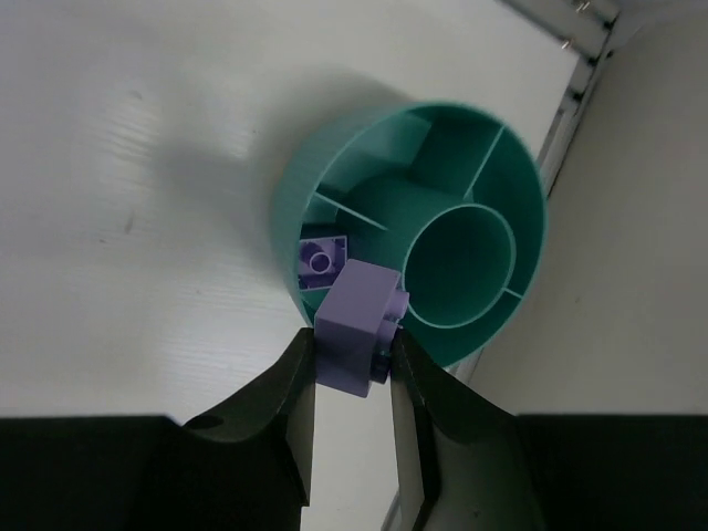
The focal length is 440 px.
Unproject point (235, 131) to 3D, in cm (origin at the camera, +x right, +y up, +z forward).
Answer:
(-7.5, 8.3, 25.6)

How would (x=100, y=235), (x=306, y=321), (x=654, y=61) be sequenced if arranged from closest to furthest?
1. (x=306, y=321)
2. (x=100, y=235)
3. (x=654, y=61)

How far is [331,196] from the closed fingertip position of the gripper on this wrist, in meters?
0.140

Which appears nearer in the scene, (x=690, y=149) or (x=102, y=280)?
(x=102, y=280)

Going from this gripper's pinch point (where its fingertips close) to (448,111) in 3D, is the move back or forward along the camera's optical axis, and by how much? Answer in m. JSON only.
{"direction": "forward", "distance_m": 0.076}

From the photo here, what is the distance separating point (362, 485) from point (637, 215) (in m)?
0.329

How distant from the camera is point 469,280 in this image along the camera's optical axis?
0.238 m

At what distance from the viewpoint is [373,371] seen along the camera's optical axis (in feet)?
0.445

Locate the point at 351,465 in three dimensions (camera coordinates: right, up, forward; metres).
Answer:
(-0.009, -0.172, 0.384)

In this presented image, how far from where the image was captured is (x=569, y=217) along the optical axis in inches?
15.49

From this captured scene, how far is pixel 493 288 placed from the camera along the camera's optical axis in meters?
0.222

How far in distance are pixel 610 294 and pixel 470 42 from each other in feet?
0.724

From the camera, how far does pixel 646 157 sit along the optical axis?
0.342 metres

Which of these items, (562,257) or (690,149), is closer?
(690,149)

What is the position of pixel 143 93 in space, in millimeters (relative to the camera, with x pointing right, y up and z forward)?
(-118, 96, 232)

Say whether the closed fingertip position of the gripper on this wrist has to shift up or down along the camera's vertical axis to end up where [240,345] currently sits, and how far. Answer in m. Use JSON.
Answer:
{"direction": "down", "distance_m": 0.031}

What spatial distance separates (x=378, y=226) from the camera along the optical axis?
0.208 m

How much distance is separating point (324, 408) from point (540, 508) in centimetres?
33.2

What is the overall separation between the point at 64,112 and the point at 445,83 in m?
0.227

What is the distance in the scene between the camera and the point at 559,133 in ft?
1.223

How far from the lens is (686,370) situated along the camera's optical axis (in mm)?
289

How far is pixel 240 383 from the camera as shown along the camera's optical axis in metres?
0.314

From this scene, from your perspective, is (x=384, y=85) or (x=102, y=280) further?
(x=384, y=85)

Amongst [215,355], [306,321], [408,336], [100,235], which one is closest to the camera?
[408,336]

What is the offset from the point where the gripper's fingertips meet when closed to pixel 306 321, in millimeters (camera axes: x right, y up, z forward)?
(-24, -3, 66)

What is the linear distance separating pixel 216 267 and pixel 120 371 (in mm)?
92

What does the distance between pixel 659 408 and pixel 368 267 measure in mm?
273
